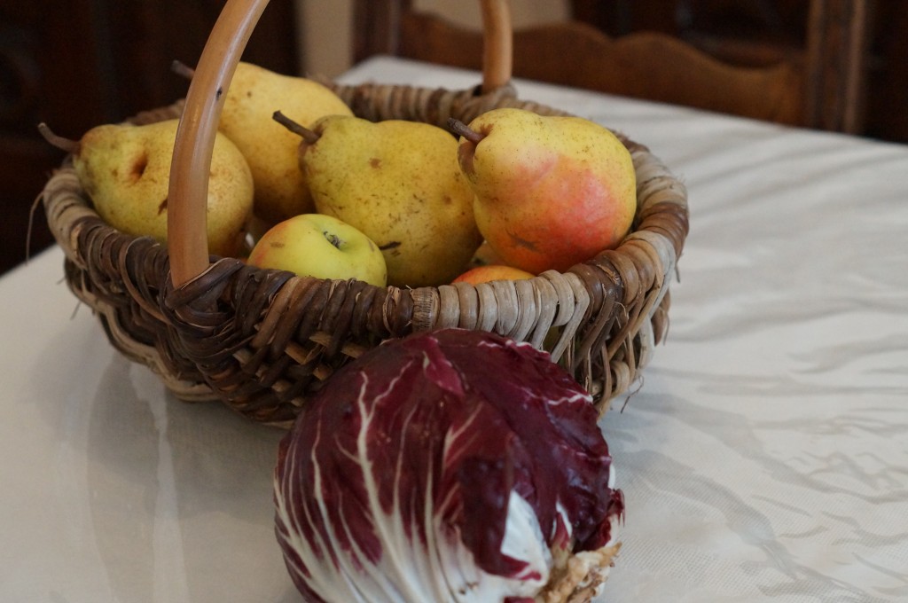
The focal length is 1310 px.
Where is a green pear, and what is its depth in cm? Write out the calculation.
Location: (145, 181)
Edges: (42, 129), (251, 214)
Apparent span = √((251 − 42)² + (214 − 129)²) = 226 px
True span ≈ 11.0 cm
Distance from the camera = focal length × true span / apparent span = 1310 × 11.0 / 226 = 63.8 cm
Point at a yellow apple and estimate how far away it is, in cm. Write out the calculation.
Location: (320, 250)
Edges: (259, 238), (384, 261)
Apparent span = √((384 − 259)² + (261 − 238)²) = 127 px
True span ≈ 5.7 cm
Distance from the camera = focal length × true span / apparent span = 1310 × 5.7 / 127 = 58.8 cm
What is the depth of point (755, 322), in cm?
72.9
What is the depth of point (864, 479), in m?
0.611
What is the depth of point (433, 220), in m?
0.642
